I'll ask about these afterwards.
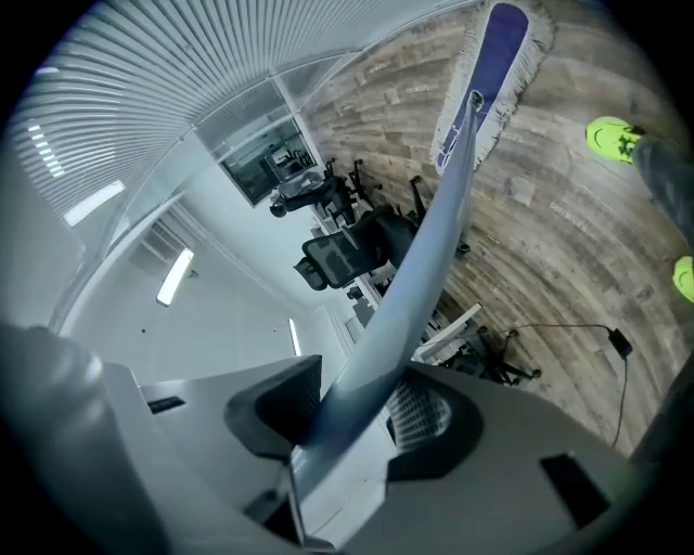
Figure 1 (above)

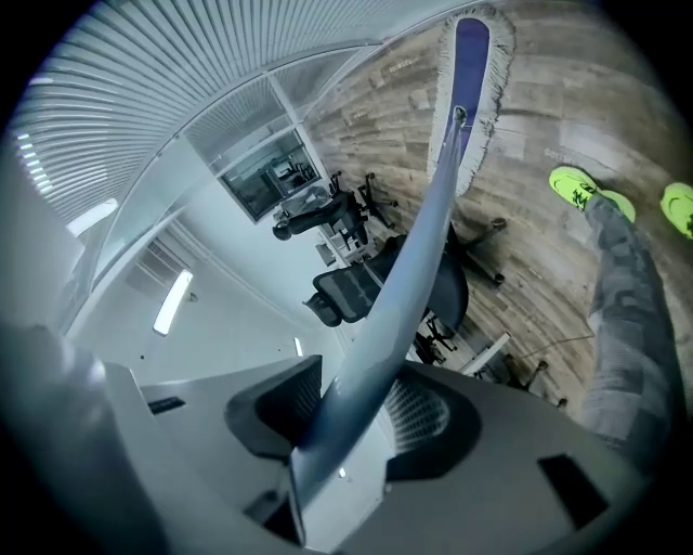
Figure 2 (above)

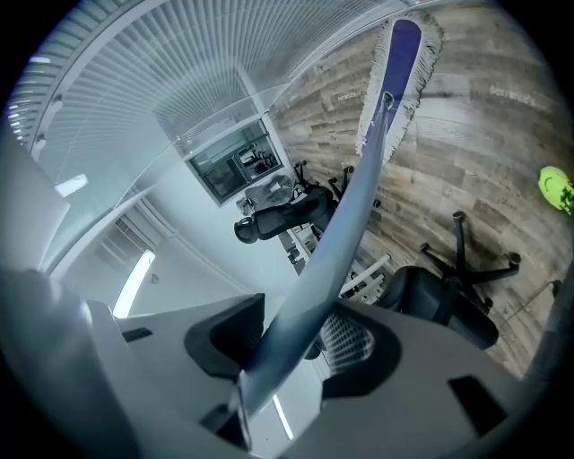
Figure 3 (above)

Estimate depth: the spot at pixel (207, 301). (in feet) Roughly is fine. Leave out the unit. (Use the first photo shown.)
9

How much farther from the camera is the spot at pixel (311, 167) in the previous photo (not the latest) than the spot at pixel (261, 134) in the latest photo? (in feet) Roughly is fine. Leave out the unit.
2

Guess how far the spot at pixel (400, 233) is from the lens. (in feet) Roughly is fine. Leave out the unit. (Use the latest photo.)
3

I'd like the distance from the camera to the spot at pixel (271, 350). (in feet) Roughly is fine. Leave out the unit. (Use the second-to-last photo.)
12

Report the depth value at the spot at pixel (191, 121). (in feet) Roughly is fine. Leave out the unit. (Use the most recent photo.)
6

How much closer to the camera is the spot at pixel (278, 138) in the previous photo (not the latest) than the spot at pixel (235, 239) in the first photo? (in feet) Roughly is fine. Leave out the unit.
3

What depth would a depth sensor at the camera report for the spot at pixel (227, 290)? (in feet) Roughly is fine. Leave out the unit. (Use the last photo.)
13

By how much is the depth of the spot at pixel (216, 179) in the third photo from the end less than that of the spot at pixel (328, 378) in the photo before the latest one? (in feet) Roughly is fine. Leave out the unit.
6

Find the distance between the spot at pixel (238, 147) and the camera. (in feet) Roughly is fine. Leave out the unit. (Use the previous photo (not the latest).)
7

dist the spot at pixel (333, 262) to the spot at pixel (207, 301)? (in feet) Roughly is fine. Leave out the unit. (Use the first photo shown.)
11

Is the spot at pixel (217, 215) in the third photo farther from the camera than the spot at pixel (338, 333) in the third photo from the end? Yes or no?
No.

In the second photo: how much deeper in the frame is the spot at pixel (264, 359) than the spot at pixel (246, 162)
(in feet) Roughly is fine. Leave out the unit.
3

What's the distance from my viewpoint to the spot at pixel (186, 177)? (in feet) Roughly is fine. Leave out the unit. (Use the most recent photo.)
7

